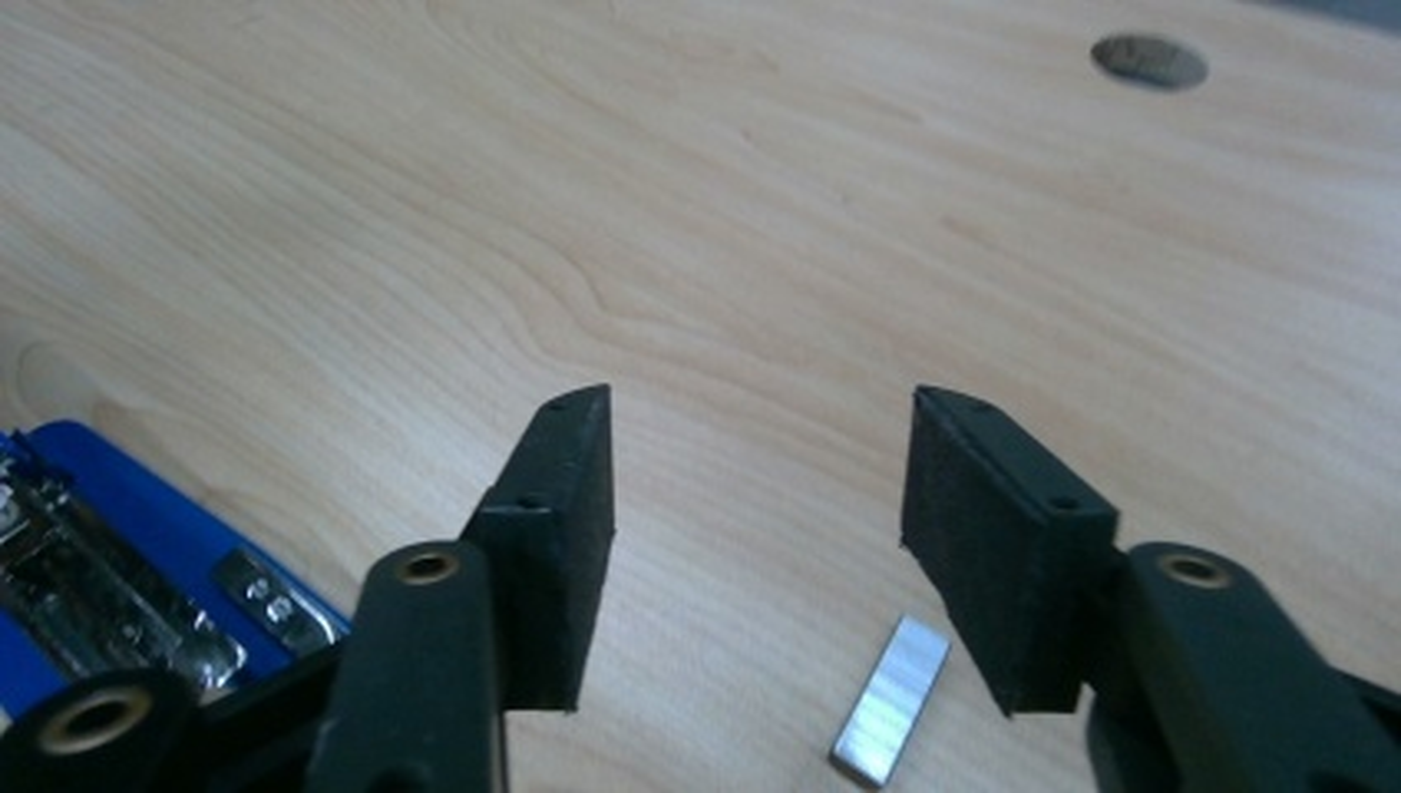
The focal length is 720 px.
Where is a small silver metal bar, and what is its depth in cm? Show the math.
Pixel: (893, 698)
Endpoints: (863, 686), (919, 715)
Apparent span = √((919 − 863)² + (715 − 686)²) = 63 px
Actual span ≈ 1.3 cm
Depth = focal length × actual span ÷ apparent span = 720 × 1.3 ÷ 63 = 14.9 cm
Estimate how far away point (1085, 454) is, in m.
0.200
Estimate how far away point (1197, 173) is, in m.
0.272
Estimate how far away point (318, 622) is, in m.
0.162
